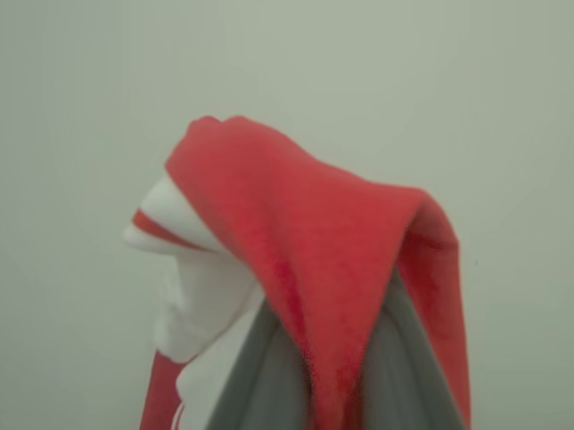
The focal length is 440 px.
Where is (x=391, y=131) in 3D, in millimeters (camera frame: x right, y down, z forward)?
(172, -138, 715)

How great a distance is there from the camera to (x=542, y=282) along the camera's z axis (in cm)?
78.3

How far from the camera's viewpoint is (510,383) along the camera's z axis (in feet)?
2.706

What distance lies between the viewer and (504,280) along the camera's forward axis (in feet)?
2.555

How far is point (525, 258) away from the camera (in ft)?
2.531

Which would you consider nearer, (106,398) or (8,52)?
(8,52)

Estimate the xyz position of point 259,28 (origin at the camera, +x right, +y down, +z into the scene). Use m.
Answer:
(-0.041, -0.284, 0.667)

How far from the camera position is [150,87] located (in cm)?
68.6

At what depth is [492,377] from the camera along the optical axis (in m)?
0.819

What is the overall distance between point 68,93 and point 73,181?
0.443 ft

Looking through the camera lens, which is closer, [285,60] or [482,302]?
[285,60]

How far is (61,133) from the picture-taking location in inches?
27.55

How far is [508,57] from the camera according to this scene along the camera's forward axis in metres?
0.688

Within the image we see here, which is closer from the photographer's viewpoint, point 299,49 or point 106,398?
point 299,49

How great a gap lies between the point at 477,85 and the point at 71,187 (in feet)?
2.207

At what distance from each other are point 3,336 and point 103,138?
0.383m

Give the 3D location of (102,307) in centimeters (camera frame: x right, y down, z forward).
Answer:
(-30.9, 15.6, 76.8)

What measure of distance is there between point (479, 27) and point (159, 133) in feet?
1.746

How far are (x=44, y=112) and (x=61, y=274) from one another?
26.2 centimetres

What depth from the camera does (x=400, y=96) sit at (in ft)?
2.303

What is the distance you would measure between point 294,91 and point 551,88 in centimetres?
42.8
